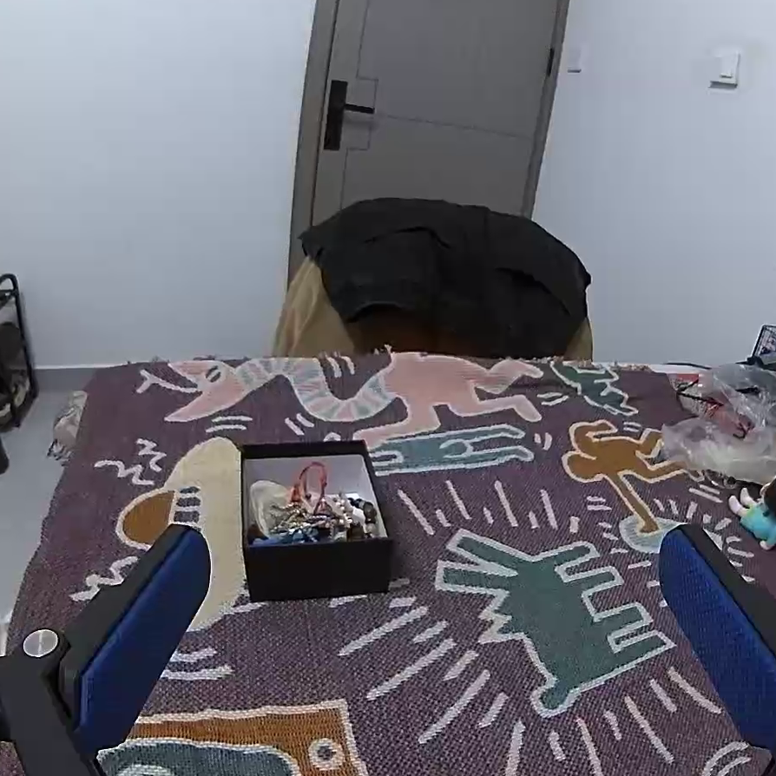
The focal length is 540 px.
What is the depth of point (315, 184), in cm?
168.0
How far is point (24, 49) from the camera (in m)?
1.098
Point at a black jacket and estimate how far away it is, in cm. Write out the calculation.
Location: (445, 276)
Edge pixels: (301, 239), (585, 306)
Size in the image = sqrt((585 - 301)**2 + (306 - 239)**2) = 292 px
Physical size ~ 48.9 cm
Depth = focal length * physical size / size in the image = 540 * 48.9 / 292 = 90.4 cm
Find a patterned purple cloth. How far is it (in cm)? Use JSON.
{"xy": [481, 645], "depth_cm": 34.1}
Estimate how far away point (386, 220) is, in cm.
84.6
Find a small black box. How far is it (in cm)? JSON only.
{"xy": [317, 521], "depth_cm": 36.8}
